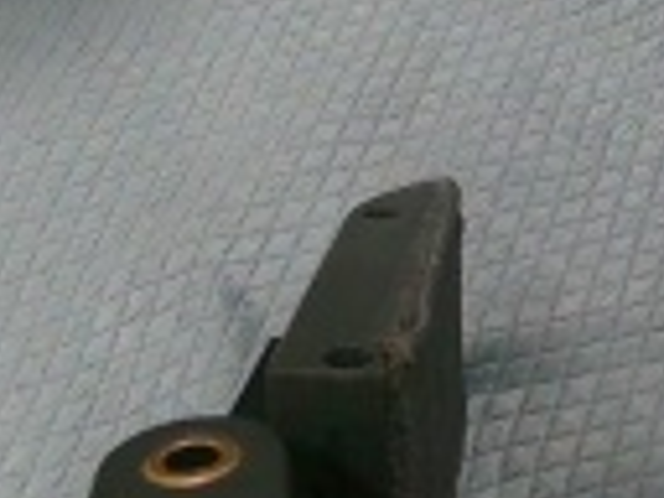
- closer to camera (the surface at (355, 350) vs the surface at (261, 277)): The surface at (355, 350).
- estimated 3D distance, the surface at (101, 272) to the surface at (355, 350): 4.3 cm.
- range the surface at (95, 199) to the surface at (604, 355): 5.1 cm.
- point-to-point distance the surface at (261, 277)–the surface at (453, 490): 2.8 cm.
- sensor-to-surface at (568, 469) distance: 9.1 cm.
